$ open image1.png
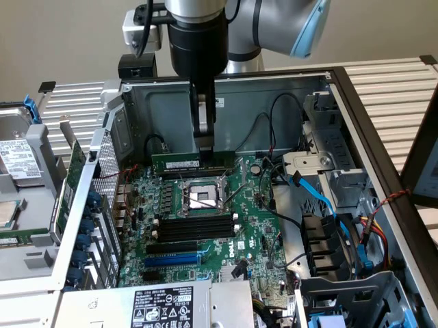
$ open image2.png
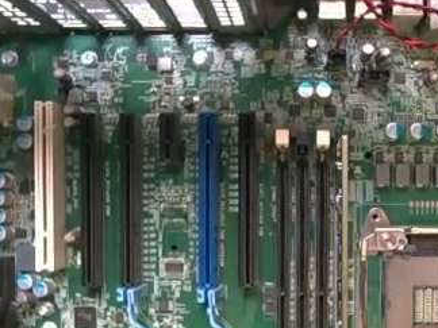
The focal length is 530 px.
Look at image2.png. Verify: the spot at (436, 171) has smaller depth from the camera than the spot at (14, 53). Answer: yes
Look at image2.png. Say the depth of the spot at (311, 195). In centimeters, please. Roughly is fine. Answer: 28 cm
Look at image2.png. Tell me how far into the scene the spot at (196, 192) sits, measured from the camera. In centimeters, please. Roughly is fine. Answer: 29 cm
